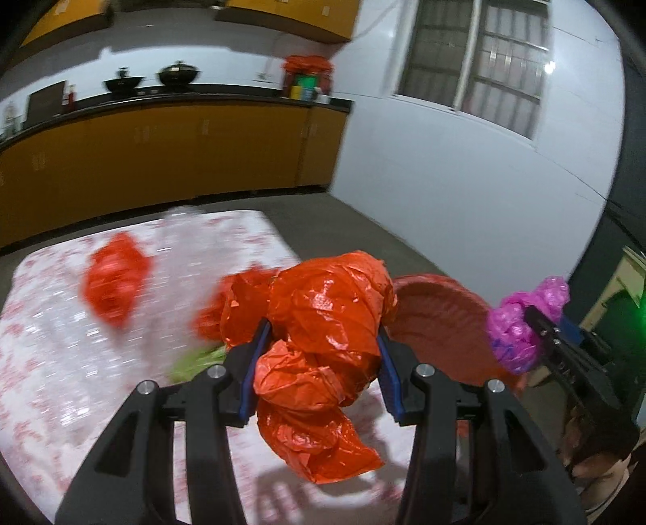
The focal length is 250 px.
Quick one: depth of the spot at pixel [206, 151]?
1.34 m.
How far are the spot at pixel [427, 255] and the spot at pixel [273, 163] from each other?
1.27 m.
How distant is the spot at pixel [206, 328] from the spot at pixel [206, 151]?
1.52 m.
Is the spot at pixel [169, 149] more distant from the camera than 0.61 m? (yes/no)
Yes.
In this picture, how far from the camera is the spot at pixel [184, 199]?
1.44 m.
